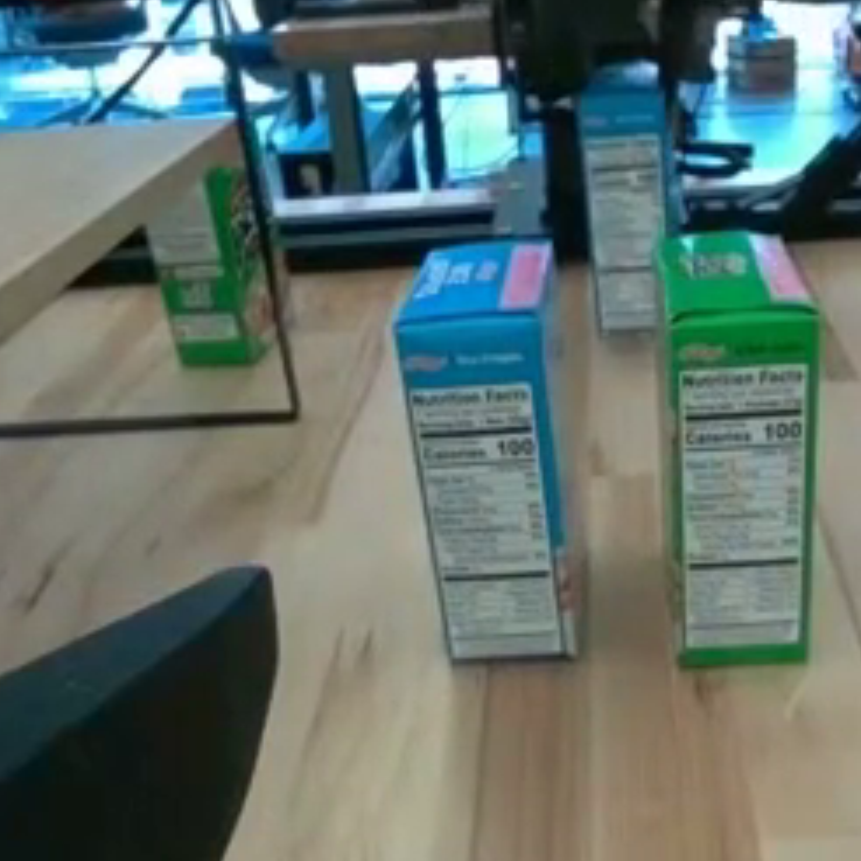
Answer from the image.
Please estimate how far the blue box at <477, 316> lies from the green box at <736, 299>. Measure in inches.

around 3.0 in

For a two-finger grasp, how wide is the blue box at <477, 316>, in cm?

around 4.6 cm

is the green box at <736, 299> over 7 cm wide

no

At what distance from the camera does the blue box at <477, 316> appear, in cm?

around 33.7 cm

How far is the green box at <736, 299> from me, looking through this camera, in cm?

around 33.3 cm

